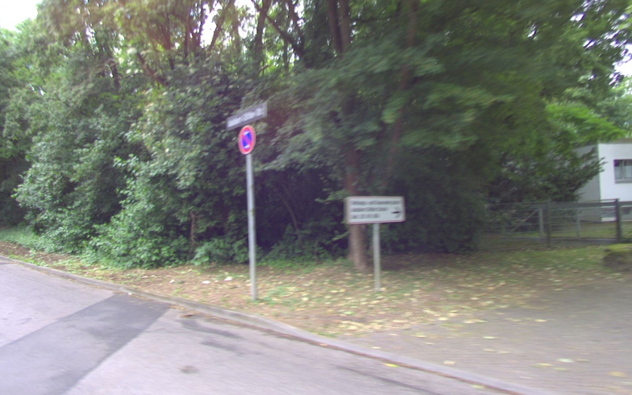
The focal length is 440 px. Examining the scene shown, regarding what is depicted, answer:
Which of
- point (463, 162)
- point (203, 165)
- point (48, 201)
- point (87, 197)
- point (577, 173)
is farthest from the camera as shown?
point (577, 173)

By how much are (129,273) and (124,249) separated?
739 millimetres

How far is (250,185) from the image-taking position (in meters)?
9.54

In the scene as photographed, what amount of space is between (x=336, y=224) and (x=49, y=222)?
11032 millimetres

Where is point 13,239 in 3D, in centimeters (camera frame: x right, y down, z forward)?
(-1254, 170, 1718)

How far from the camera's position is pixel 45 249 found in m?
14.3

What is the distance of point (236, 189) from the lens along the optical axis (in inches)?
367

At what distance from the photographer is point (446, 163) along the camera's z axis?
10.6 meters

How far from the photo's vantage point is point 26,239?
17.2 meters

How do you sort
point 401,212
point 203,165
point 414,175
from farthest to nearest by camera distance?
point 414,175 > point 203,165 > point 401,212

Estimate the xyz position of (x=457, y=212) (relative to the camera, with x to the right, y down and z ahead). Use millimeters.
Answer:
(3710, 383, 11893)

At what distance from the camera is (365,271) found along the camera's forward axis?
27.3 feet

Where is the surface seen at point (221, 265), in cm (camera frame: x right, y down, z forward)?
(-221, 154, 1002)

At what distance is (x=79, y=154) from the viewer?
44.4 feet

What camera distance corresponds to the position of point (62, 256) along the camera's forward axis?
44.0 feet

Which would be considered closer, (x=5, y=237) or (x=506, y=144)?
(x=506, y=144)

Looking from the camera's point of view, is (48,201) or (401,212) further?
(48,201)

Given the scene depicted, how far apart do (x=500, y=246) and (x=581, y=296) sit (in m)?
6.25

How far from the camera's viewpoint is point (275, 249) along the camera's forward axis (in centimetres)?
1176

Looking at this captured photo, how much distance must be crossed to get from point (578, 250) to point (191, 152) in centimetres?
1015

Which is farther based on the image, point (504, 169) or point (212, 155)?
point (504, 169)

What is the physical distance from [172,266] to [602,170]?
1955 centimetres

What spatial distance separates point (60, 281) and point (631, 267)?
12232 millimetres
